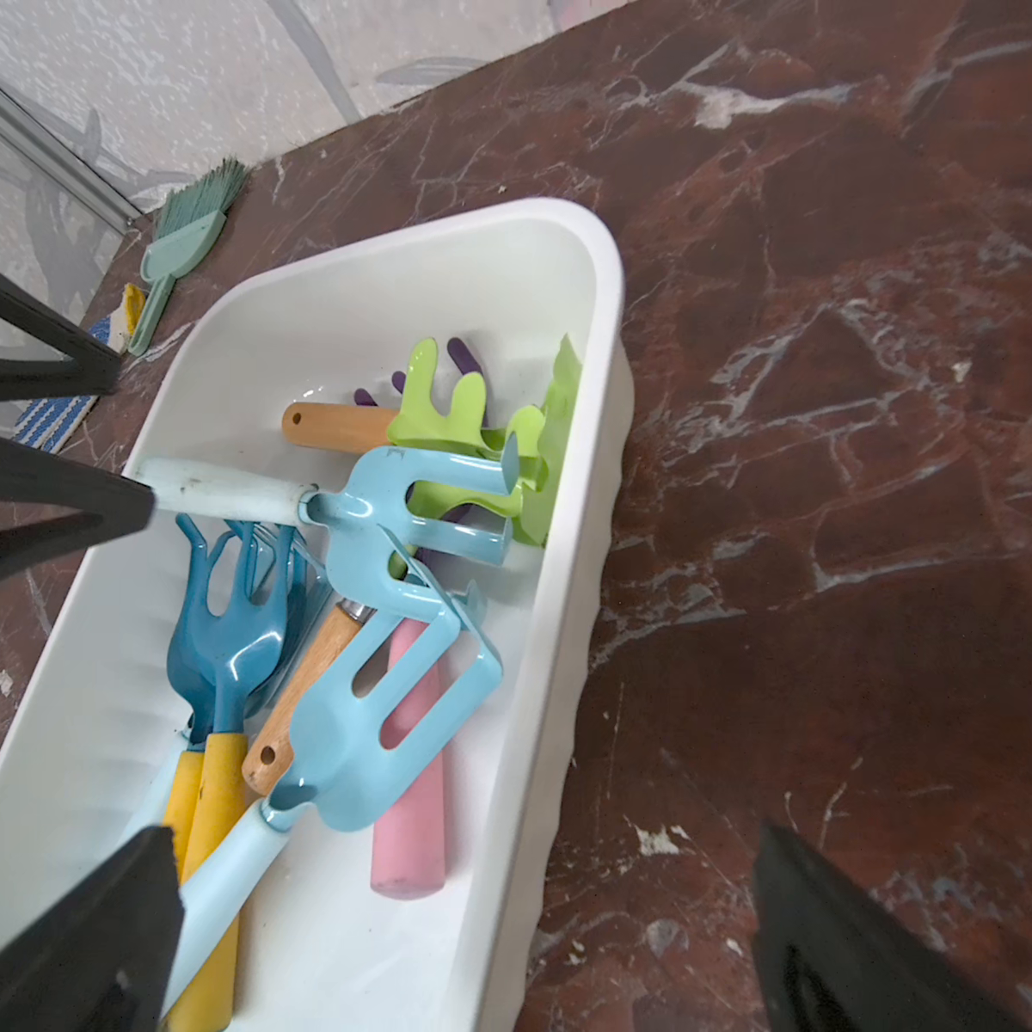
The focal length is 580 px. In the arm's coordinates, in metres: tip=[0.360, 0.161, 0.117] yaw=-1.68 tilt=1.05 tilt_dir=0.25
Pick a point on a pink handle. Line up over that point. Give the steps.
Pink handle: at (411, 847)
Going straight down, the gripper lands at: (648, 849)
Offset right in the image ≈ -0.070 m
Offset up in the image ≈ -0.001 m
Image right, in the arm's axes = (cos(yaw), sin(yaw)) = (cos(-1.68), sin(-1.68)) = (-0.109, -0.994)
Image up, in the arm's axes = (-sin(yaw), cos(yaw)) = (0.994, -0.109)
Move = offset right × image right + offset up × image up = -0.070 × (-0.109, -0.994) + (-0.001) × (0.994, -0.109) = (0.007, 0.070) m
New position = tip + move = (0.360, 0.161) + (0.007, 0.070) = (0.367, 0.231) m
Length of the move = √(0.007² + 0.070²) = 0.070 m
Lined up to begin with (within 0.02 m)? 0.070 ≥ 0.02, so no
